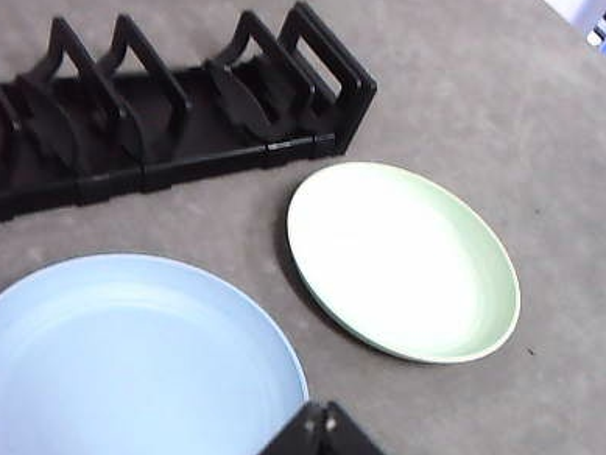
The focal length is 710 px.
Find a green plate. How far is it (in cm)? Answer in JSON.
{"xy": [396, 257], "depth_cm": 57.7}
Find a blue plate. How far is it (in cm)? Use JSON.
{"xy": [123, 382], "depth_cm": 41.9}
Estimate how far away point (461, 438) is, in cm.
48.9
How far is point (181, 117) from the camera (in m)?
0.495
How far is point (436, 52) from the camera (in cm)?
82.0
